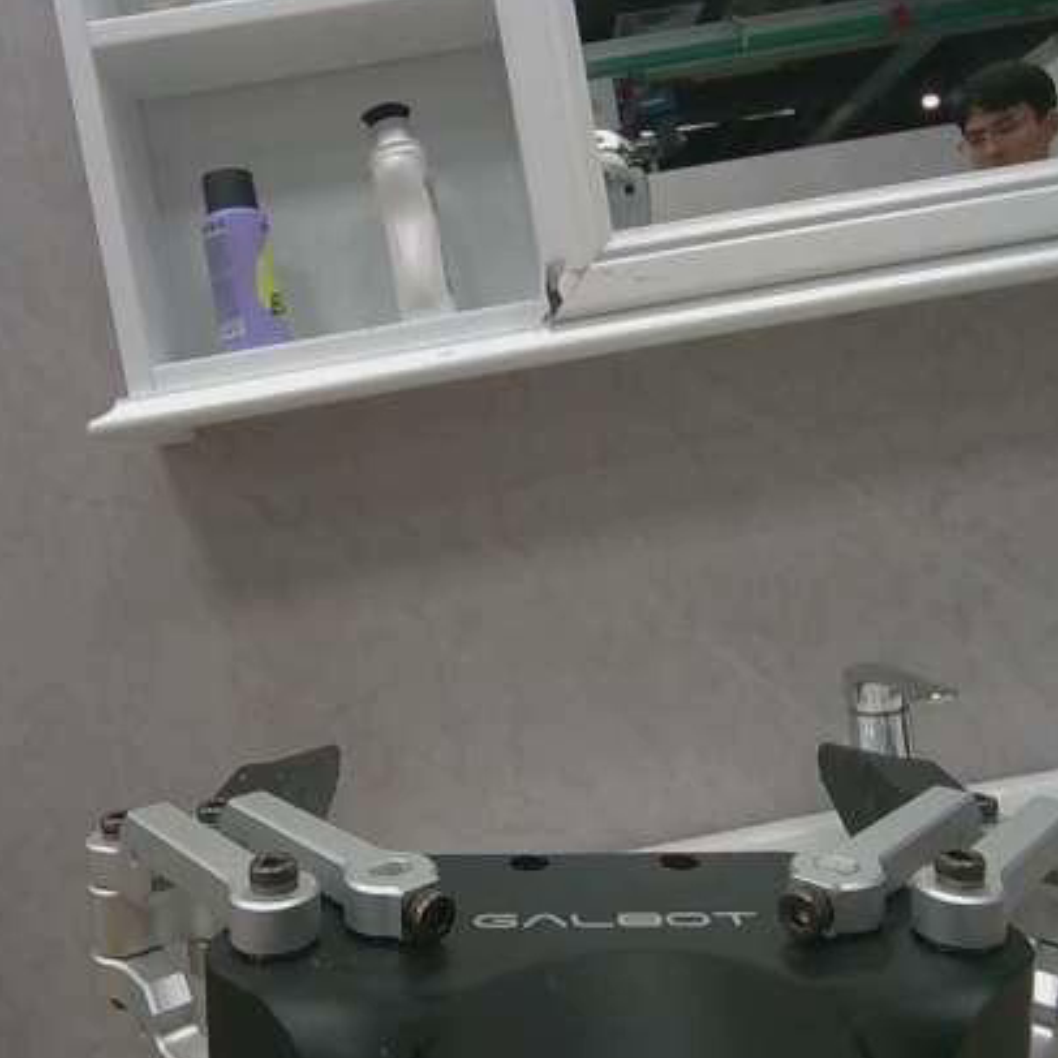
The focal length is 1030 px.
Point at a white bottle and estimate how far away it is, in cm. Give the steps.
Location: (400, 157)
Edges: (387, 106), (427, 313)
Apparent size = sqrt((427 - 387)^2 + (313 - 106)^2) = 211 px
True size ≈ 14.0 cm
Depth = focal length * true size / apparent size = 1030 * 14.0 / 211 = 68.3 cm
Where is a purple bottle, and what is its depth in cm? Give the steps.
Location: (238, 228)
Edges: (228, 168), (256, 345)
Apparent size = sqrt((256 - 228)^2 + (345 - 168)^2) = 179 px
True size ≈ 11.7 cm
Depth = focal length * true size / apparent size = 1030 * 11.7 / 179 = 67.3 cm
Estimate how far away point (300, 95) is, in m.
0.742
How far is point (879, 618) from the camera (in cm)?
77.6
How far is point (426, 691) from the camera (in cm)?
76.7
